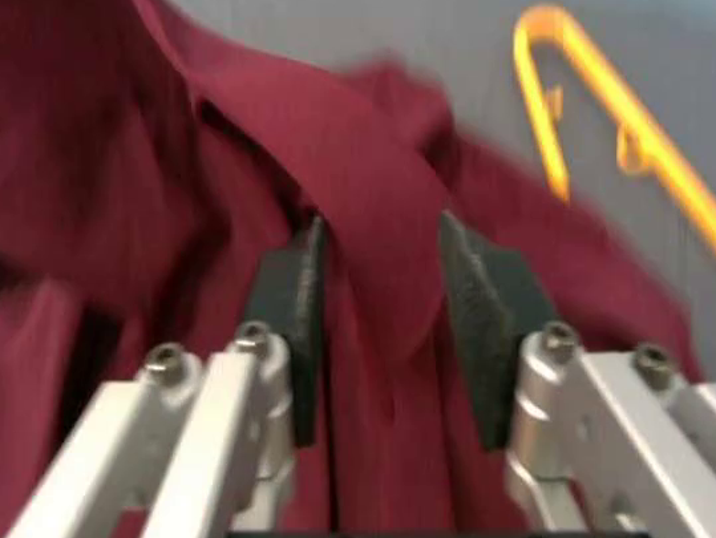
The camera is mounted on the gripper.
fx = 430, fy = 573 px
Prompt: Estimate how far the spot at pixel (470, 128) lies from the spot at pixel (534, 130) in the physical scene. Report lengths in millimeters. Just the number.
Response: 43

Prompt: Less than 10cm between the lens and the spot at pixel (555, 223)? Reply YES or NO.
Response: NO.

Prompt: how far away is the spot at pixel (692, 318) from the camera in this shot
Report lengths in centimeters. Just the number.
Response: 25.9

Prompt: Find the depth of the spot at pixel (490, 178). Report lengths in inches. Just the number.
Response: 10.7

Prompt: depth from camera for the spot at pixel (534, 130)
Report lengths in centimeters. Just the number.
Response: 30.0

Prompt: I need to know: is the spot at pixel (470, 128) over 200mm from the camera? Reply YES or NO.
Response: YES.

